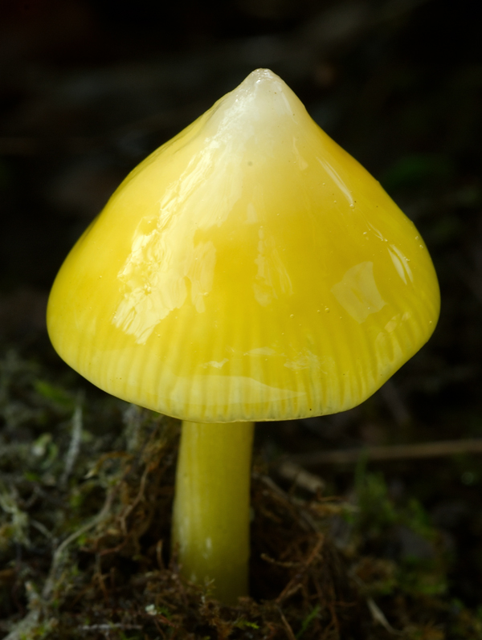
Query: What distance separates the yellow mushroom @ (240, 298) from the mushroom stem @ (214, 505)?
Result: 2.3 cm.
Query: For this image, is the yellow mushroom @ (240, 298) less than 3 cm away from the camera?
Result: No.
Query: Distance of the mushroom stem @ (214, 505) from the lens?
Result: 7.5 cm.
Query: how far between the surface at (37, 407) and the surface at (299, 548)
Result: 3.5 cm.
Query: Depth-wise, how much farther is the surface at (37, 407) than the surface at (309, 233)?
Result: 3.7 cm.
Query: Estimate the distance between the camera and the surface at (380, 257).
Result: 6.4 cm.
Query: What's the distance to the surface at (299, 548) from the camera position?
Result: 8.2 cm.
